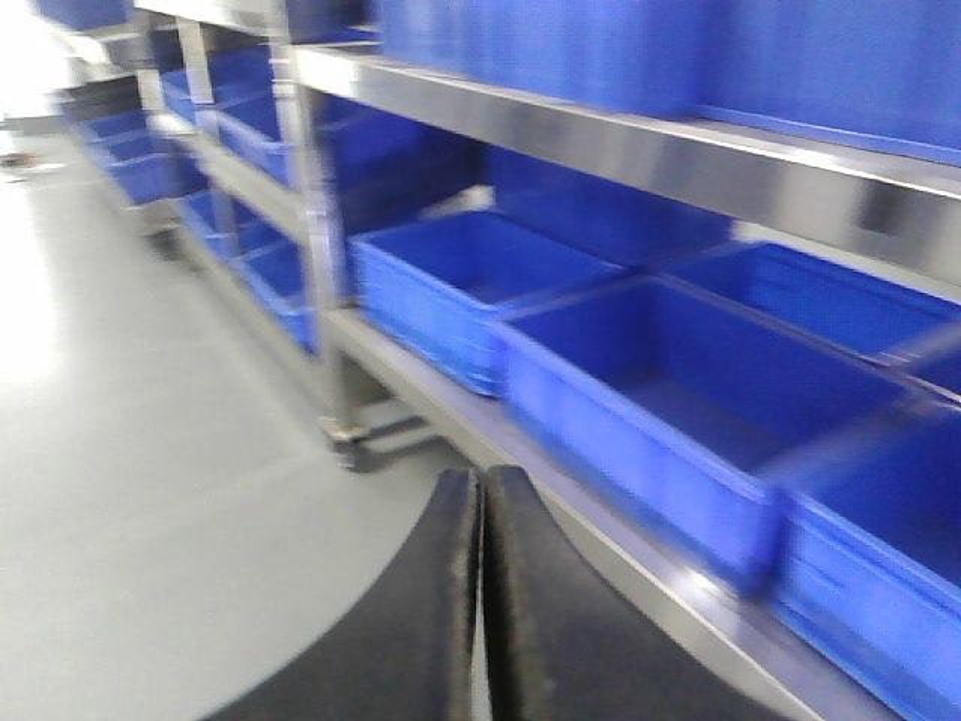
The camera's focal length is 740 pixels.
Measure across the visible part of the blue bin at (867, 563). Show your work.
Physical span ≈ 26.9 cm
Edge pixels: (867, 430), (867, 687)
Span in pixels = 687 - 430 = 257 px
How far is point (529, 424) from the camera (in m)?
1.095
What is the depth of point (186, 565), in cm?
140.3
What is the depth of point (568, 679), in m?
0.064
